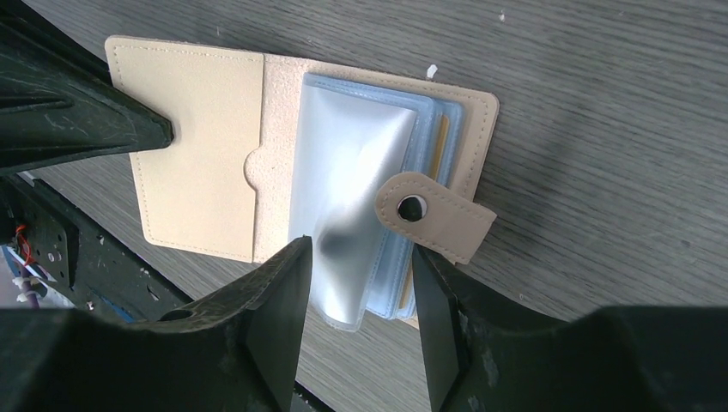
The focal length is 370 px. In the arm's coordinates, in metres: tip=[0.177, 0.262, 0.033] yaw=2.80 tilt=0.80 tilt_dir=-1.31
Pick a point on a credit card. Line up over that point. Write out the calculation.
Credit card: pixel (441, 142)
Spot straight below the gripper: (358, 249)
Offset right in the image ≈ 0.028 m
Offset up in the image ≈ 0.043 m
Image right, in the arm's axes = (cos(yaw), sin(yaw)) = (cos(2.80), sin(2.80)) = (-0.942, 0.335)
Image up, in the arm's axes = (-sin(yaw), cos(yaw)) = (-0.335, -0.942)
Move = offset right × image right + offset up × image up = 0.028 × (-0.942, 0.335) + 0.043 × (-0.335, -0.942) = (-0.041, -0.031) m
New position = tip + move = (0.177, 0.262) + (-0.041, -0.031) = (0.136, 0.231) m
Length of the move = √((-0.041)² + (-0.031)²) = 0.051 m
Lined up already (within 0.02 m)? 0.051 ≥ 0.02, so no
